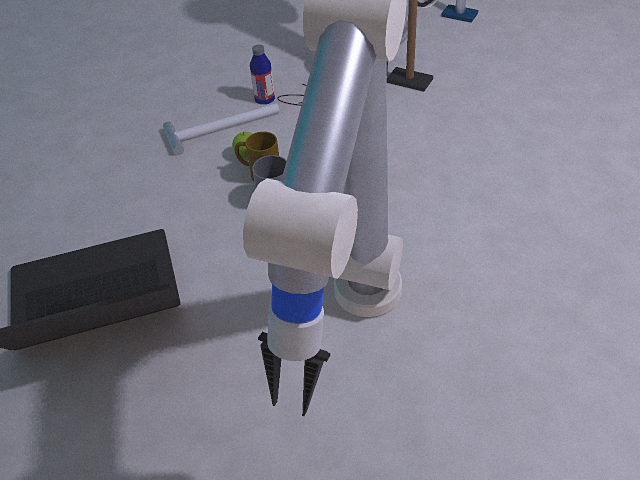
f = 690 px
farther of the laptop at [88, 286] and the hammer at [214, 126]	The hammer.
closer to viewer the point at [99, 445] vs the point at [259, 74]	The point at [99, 445].
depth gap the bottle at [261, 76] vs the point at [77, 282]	0.36m.
